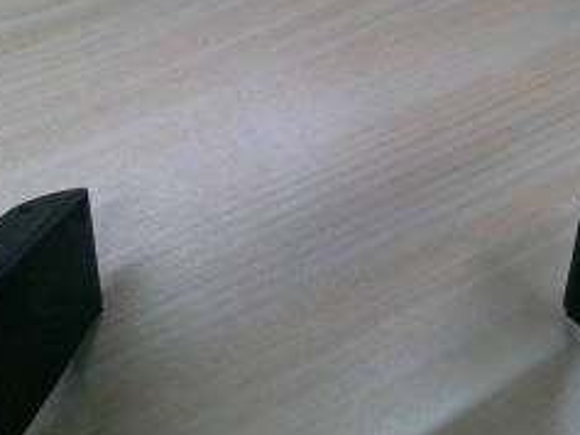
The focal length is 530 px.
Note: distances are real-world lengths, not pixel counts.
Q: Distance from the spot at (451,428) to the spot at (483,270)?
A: 4.2 centimeters.
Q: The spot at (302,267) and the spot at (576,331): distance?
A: 7.4 centimeters.
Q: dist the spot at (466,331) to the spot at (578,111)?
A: 8.5 centimeters.
